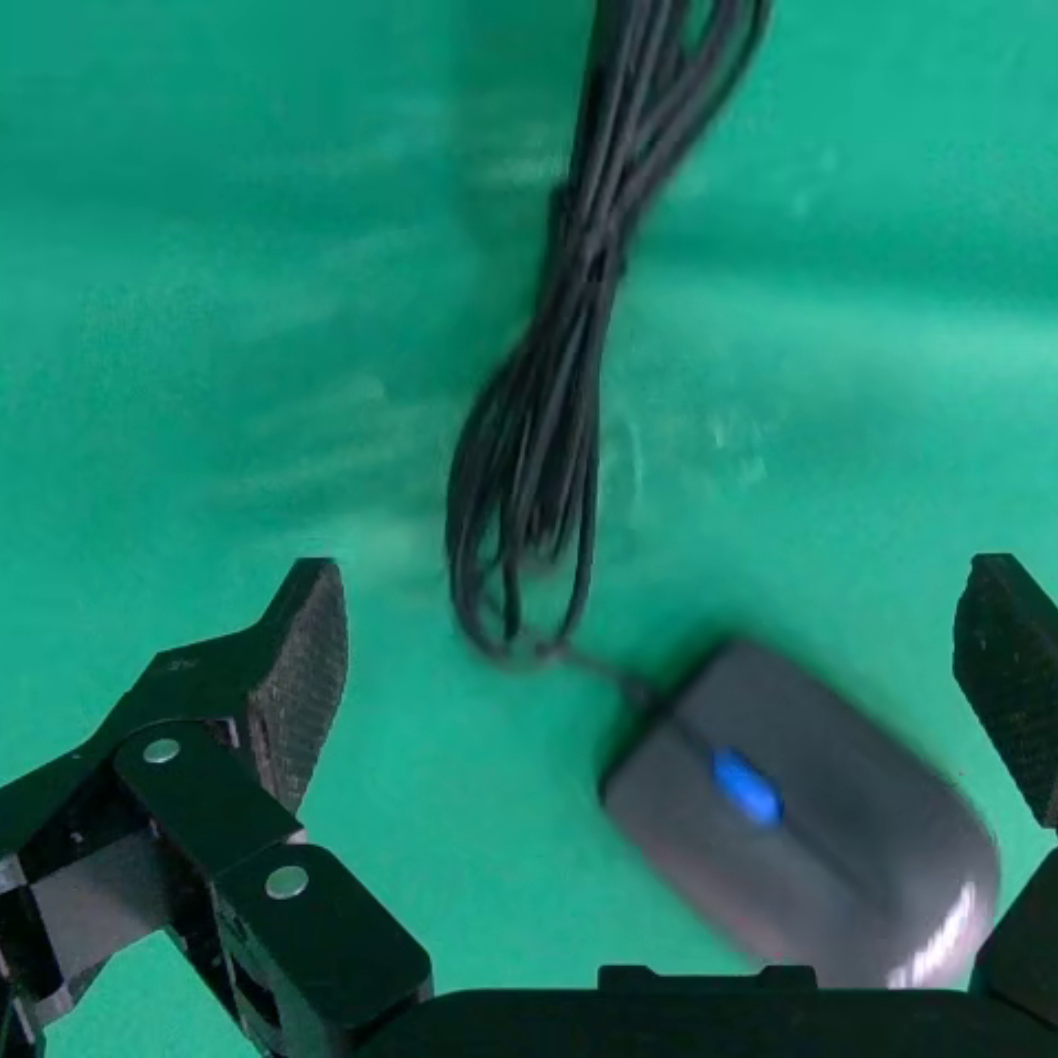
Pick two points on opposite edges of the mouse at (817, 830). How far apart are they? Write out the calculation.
Actual size ≈ 6.5 cm
Edges: (727, 941), (896, 734)
Apparent size = sqrt((896 - 727)^2 + (941 - 734)^2) = 267 px
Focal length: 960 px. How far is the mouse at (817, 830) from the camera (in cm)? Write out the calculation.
Distance = focal length * actual size / apparent size = 960 * 6.5 / 267 = 23.4 cm
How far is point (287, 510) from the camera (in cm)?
19.7
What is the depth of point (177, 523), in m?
0.192
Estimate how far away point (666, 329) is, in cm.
20.6
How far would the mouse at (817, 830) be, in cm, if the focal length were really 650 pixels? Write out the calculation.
Distance = focal length * actual size / apparent size = 650 * 6.5 / 267 = 15.8 cm
